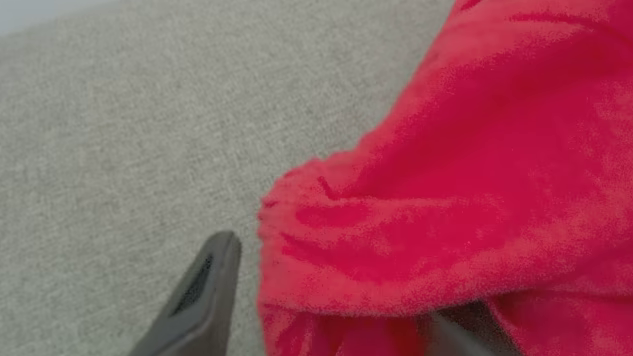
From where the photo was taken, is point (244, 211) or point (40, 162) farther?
point (40, 162)

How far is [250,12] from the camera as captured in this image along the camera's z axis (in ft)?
0.734

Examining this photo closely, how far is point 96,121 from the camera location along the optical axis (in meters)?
0.187

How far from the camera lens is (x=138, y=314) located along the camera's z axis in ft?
0.419

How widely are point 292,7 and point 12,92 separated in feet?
0.426

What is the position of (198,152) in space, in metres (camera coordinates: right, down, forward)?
(-0.039, -0.008, 0.164)

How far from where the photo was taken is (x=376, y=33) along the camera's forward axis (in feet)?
0.637

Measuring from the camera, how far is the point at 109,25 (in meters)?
0.239

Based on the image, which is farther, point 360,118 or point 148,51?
point 148,51

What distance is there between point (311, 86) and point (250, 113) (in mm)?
24

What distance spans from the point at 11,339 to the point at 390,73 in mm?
141

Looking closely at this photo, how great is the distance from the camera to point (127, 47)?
8.72 inches

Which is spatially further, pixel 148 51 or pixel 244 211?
pixel 148 51

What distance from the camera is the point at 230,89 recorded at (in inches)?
7.28

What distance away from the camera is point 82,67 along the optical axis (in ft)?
0.713

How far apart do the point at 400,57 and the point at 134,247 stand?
0.365ft

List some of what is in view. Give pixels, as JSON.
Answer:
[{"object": "garment", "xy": [622, 104]}]

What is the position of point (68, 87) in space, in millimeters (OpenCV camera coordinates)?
(-106, -39, 208)
